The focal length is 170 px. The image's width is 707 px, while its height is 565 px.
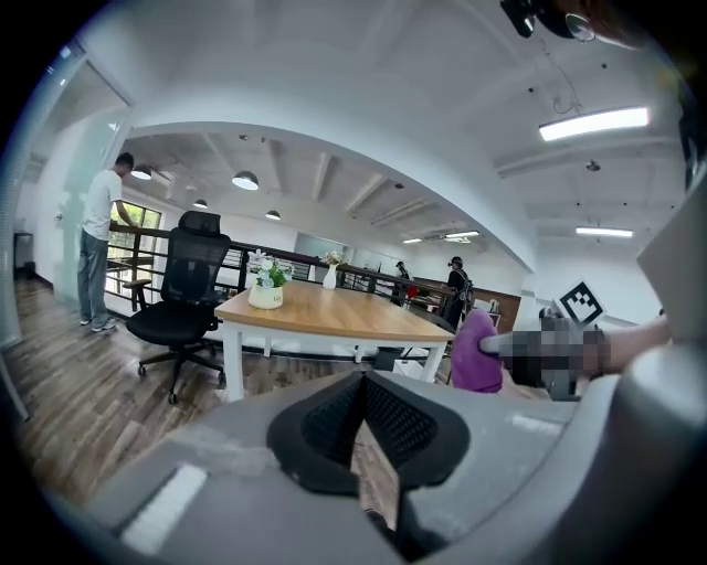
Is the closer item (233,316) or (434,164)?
(233,316)

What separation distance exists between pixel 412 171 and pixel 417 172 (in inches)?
2.59

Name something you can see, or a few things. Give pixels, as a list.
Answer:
- potted plant (264,287)

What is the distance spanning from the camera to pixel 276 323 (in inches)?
18.96

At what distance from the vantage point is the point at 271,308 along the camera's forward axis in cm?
55.3

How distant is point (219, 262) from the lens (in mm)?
1033

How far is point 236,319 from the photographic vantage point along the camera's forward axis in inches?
17.27

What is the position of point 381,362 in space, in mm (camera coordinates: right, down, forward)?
(264, 832, 1685)

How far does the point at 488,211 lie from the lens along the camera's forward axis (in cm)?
223.3

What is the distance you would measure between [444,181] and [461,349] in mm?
2418

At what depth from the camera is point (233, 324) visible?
448 mm

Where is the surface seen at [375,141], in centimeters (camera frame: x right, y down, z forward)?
(19.9, -159.5, 150.2)

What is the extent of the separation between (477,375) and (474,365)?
0.057 ft

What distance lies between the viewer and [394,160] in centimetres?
159.9

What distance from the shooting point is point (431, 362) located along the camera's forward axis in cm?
80.6

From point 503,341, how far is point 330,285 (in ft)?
4.009

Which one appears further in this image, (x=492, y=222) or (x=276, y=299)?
(x=492, y=222)

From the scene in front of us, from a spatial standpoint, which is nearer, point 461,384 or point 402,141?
point 461,384
